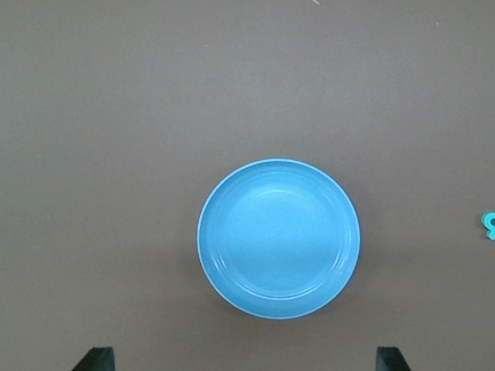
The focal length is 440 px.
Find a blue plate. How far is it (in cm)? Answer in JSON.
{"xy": [279, 227], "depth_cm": 55.7}
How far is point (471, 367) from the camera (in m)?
0.569
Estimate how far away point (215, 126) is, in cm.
55.4
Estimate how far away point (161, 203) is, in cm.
56.2
